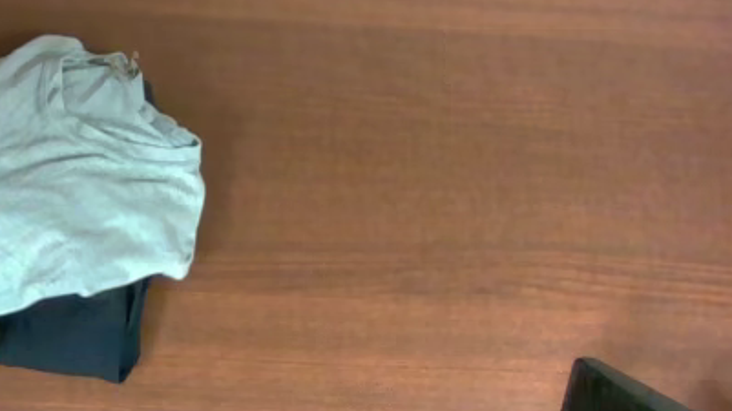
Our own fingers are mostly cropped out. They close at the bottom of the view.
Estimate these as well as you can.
### What's the sideways correction so the jaws line up with the navy garment at (x=73, y=335)?
15.6 cm to the left.

### how far is the navy garment at (x=73, y=335) in front of gripper along the direction its pointing
I'd say 27.7 cm.

